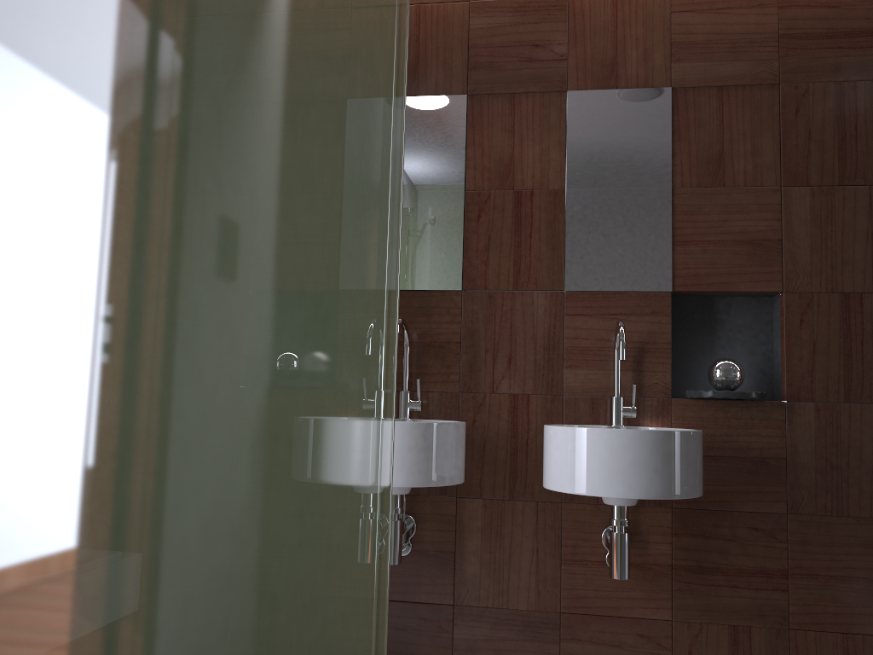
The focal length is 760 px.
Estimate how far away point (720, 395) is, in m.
2.201
